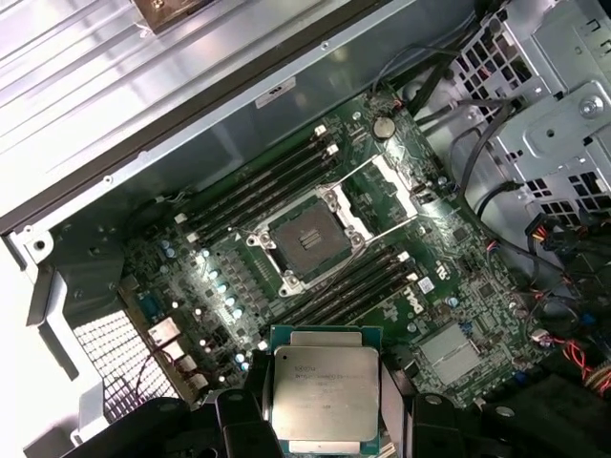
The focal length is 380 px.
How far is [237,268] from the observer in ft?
1.126

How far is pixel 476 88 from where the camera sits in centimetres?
34.9

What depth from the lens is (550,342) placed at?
35.3 cm

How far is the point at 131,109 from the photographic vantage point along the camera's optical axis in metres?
0.373

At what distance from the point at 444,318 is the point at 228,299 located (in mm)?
201

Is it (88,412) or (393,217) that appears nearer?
(88,412)

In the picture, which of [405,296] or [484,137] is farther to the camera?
[405,296]

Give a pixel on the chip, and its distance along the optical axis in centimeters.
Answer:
(323, 396), 14.6 centimeters

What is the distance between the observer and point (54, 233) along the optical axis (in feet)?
0.689

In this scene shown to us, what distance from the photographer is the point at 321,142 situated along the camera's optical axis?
0.342 m

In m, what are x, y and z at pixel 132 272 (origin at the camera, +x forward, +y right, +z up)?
(0.331, -0.151, -0.032)

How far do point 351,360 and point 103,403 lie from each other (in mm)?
146

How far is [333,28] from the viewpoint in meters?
0.203

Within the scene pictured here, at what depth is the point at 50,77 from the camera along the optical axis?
1.230 feet

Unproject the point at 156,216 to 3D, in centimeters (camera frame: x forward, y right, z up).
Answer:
(33.9, -13.2, 1.8)

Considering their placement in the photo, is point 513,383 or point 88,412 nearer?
point 88,412

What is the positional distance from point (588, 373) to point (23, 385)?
0.508 m

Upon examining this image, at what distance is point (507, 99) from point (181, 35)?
31.1 cm
